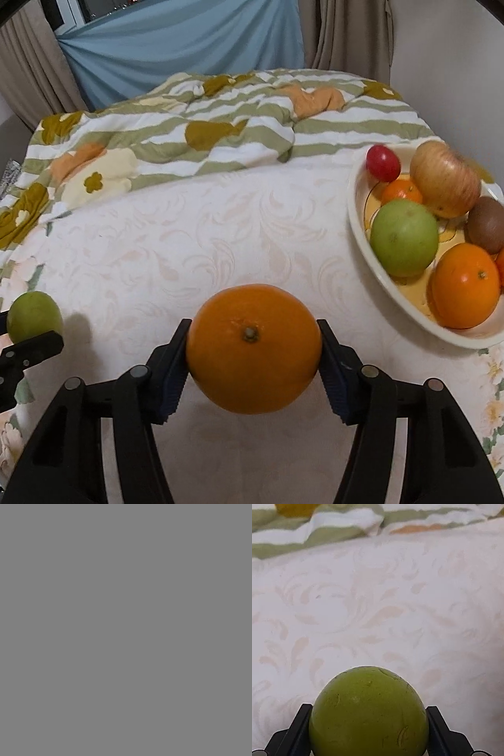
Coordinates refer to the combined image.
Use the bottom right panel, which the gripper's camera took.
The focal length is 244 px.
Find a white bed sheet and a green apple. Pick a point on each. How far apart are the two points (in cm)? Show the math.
White bed sheet: at (356, 604), depth ≈ 19.8 cm
Green apple: at (369, 723), depth ≈ 8.6 cm
Offset across the image ≈ 6.4 cm
Depth offset = 19.8 - 8.6 = 11.2 cm
Distance = √(offset across the image² + depth offset²) = √(6.4² + 11.2²) = 12.9 cm
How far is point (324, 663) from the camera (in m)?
0.17
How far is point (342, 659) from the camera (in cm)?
17.6
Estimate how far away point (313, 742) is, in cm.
9.6
